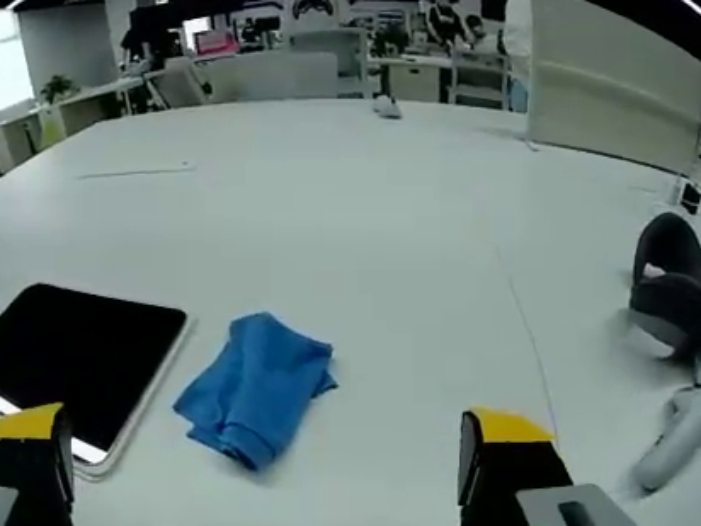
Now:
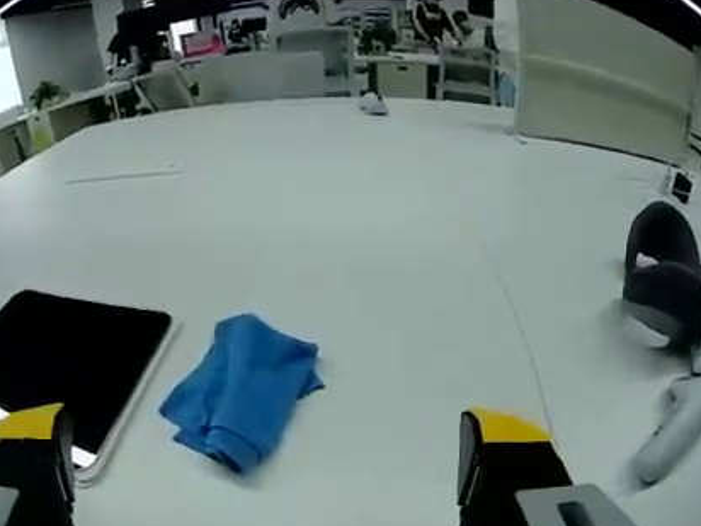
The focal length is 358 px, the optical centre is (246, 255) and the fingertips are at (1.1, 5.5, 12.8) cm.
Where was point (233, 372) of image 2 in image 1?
[248, 370]
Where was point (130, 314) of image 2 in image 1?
[144, 310]
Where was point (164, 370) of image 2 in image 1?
[178, 366]
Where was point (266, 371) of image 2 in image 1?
[281, 371]
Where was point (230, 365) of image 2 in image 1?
[245, 363]
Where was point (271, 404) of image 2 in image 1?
[285, 402]
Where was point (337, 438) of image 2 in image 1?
[349, 437]
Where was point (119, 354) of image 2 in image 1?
[133, 350]
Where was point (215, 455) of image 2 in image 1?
[229, 452]
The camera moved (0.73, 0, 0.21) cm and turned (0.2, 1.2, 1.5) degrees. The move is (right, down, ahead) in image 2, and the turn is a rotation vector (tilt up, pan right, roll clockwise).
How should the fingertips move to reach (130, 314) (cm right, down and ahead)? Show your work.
Same point in image 1: (144, 310)
Lens distortion: small
With the camera's turn undone = (144, 310) rotated by (-0.2, -1.2, -1.5) degrees = (137, 314)
Shift in x = 137 − 130 = 7 px, too small to triangulate
Depth by eye ≈ 31.3 cm
Right of the camera ≈ -10.7 cm
Down from the camera ≈ 5.4 cm
Offset = (right, down, depth) − fingertips = (-10.7, 5.4, 31.3) − (1.1, 5.5, 12.8) = (-11.8, -0.1, 18.5) cm
If I closed now, would that point be between the fingertips? no
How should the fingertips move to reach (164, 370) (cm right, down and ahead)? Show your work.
Same point in image 1: (178, 366)
Lens distortion: small
With the camera's turn undone = (178, 366) rotated by (-0.2, -1.2, -1.5) degrees = (173, 370)
Shift in x = 173 − 164 = 9 px, too small to triangulate
Depth by eye ≈ 26.1 cm
Right of the camera ≈ -6.4 cm
Down from the camera ≈ 8.9 cm
Offset = (right, down, depth) − fingertips = (-6.4, 8.9, 26.1) − (1.1, 5.5, 12.8) = (-7.5, 3.4, 13.3) cm
If I closed now, would that point be between the fingertips? no
